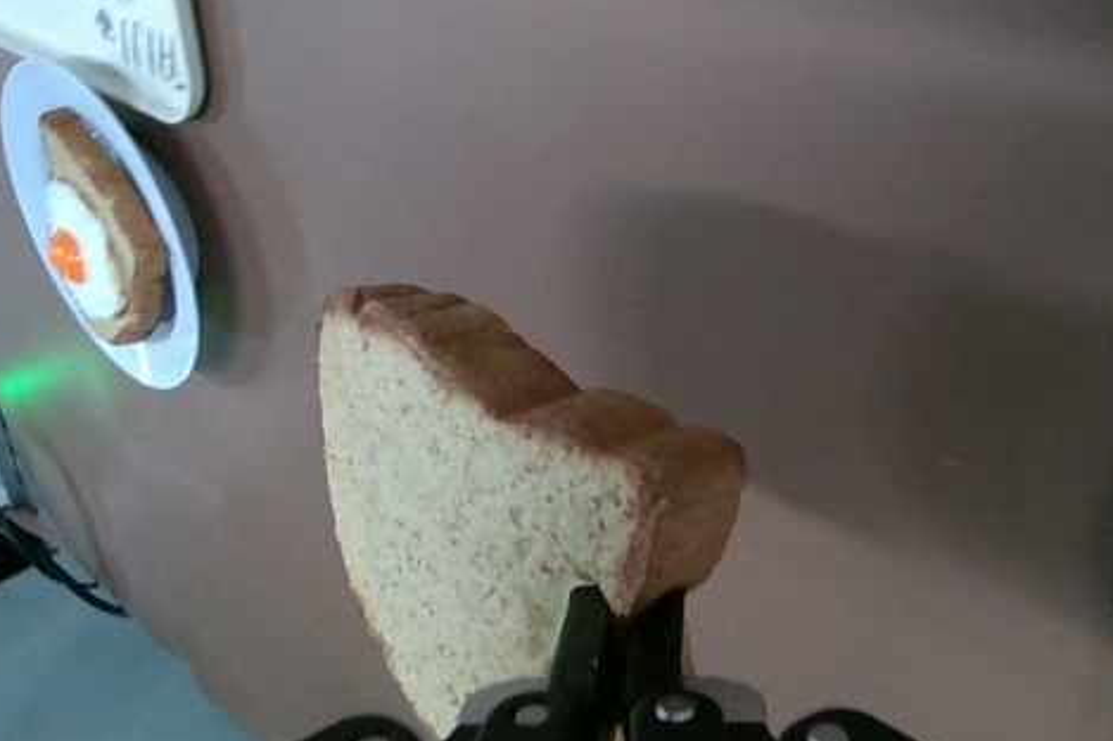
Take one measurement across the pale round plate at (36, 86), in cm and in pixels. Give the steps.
Actual size ≈ 21.3 cm
Edges: (26, 59), (185, 378)
Size in the image = √((185 − 26)² + (378 − 59)²) = 356 px
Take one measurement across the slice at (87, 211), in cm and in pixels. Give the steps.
Actual size ≈ 14.2 cm
Edges: (41, 119), (149, 335)
Size in the image = √((149 − 41)² + (335 − 119)²) = 241 px
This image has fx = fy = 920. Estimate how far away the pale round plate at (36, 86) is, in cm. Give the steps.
Depth = focal length × actual size / size in the image = 920 × 21.3 / 356 = 55.0 cm
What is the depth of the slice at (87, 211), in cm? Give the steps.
Depth = focal length × actual size / size in the image = 920 × 14.2 / 241 = 54.2 cm
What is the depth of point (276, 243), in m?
0.52
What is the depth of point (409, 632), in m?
0.23
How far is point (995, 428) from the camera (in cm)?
29.6
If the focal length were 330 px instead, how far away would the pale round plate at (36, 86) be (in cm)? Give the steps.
Depth = focal length × actual size / size in the image = 330 × 21.3 / 356 = 19.7 cm
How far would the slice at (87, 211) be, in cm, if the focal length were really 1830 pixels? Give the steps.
Depth = focal length × actual size / size in the image = 1830 × 14.2 / 241 = 107.8 cm
